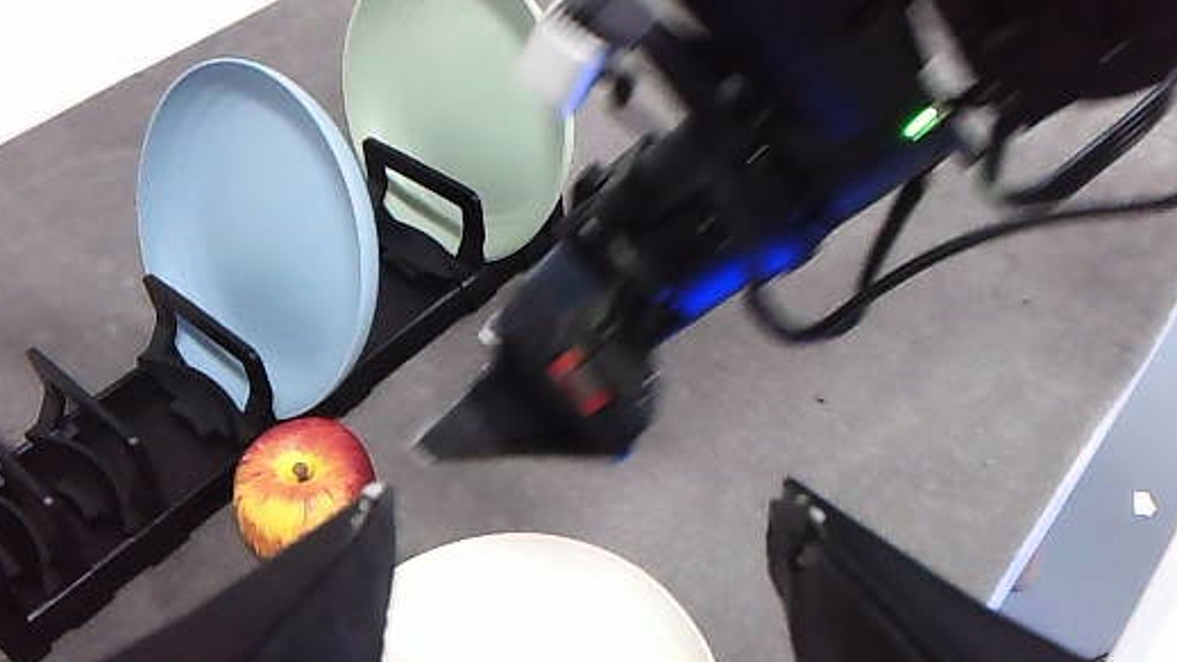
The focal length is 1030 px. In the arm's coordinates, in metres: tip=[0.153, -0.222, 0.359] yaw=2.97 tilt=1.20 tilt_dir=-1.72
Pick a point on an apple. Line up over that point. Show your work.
Apple: at (305, 468)
Spot straight below the gripper: below the image
Gap right in the image ≈ -0.154 m
Gap up in the image ≈ 0.247 m
Image right, in the arm's axes = (cos(yaw), sin(yaw)) = (cos(2.97), sin(2.97)) = (-0.985, 0.171)
Image up, in the arm's axes = (-sin(yaw), cos(yaw)) = (-0.171, -0.985)
Move = gap right × image right + gap up × image up = -0.154 × (-0.985, 0.171) + 0.247 × (-0.171, -0.985) = (0.109, -0.270) m
Goal = tip + move = (0.153, -0.222) + (0.109, -0.270) = (0.262, -0.492) m
Length of the move = √(0.109² + (-0.270)²) = 0.291 m
Already lined up (within 0.02 m)? 0.291 ≥ 0.02, so no
